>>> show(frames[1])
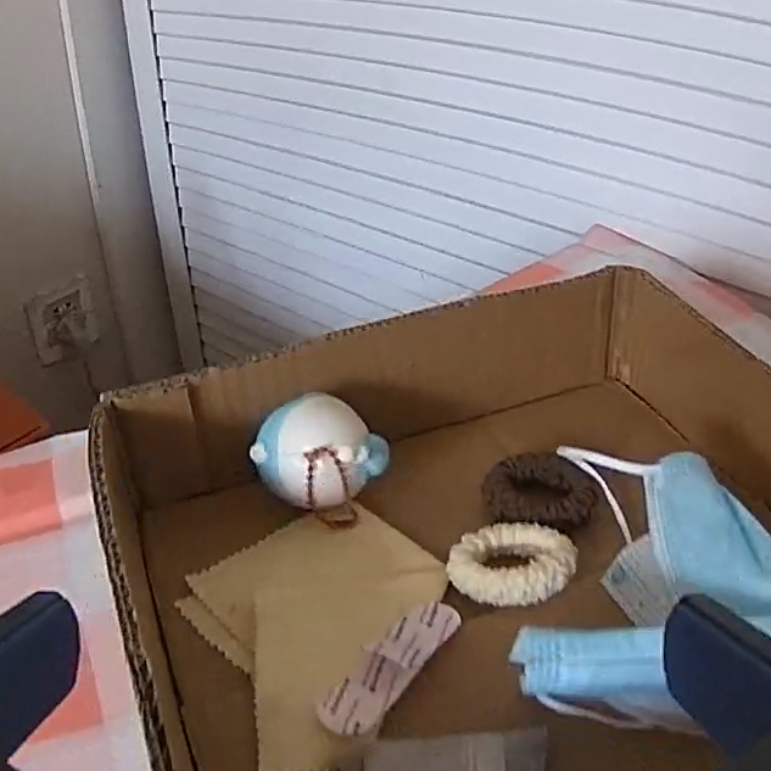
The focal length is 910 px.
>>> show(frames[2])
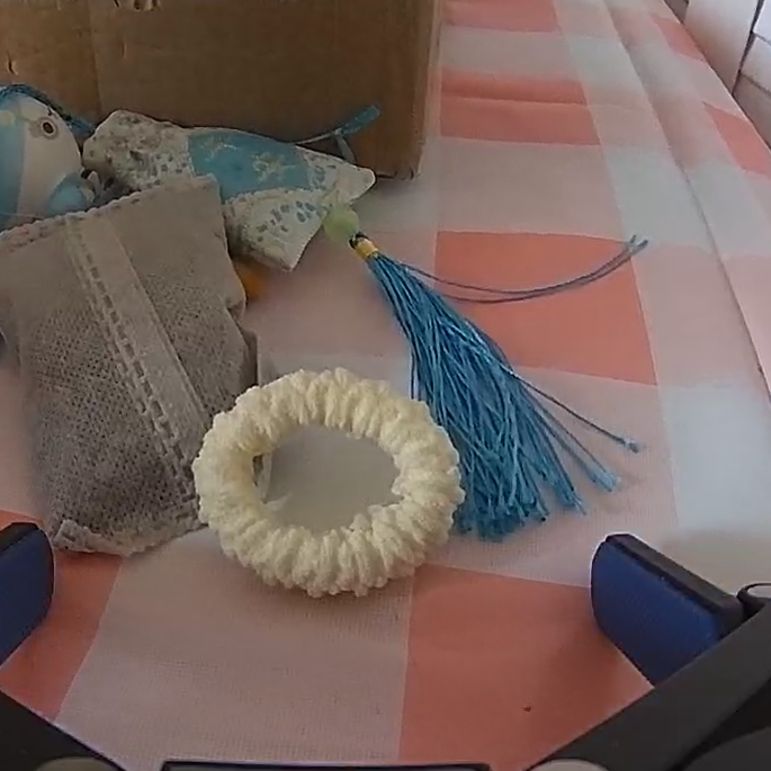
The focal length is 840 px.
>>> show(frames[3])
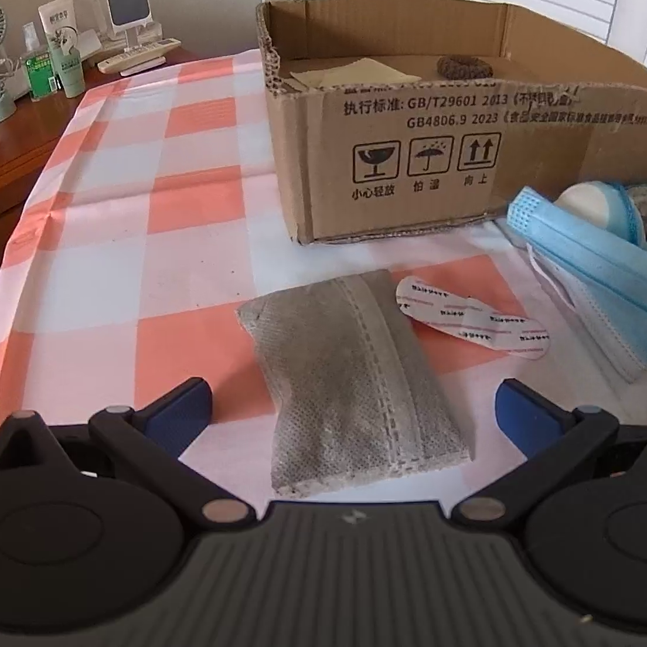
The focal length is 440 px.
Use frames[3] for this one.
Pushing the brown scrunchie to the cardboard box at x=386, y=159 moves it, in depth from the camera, closer
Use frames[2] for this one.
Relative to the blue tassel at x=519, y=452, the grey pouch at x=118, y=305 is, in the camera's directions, 8.3 cm to the left, 3.0 cm up and 0.7 cm forward.
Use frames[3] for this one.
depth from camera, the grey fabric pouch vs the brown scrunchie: closer
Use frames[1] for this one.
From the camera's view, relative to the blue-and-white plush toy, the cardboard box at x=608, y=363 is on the right.
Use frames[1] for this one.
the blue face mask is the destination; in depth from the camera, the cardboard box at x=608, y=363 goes closer
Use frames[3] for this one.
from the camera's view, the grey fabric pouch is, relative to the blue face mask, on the left.
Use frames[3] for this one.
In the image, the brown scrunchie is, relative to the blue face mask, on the left.
